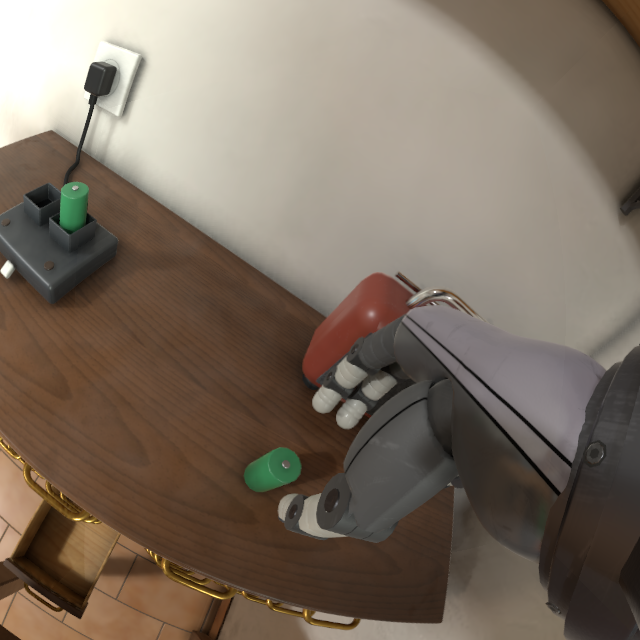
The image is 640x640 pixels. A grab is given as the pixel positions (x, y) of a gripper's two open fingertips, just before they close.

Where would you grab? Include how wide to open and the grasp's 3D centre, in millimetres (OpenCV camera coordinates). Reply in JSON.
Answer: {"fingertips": [[252, 445], [281, 501]], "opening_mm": 47, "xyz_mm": [-39, 113, 208]}

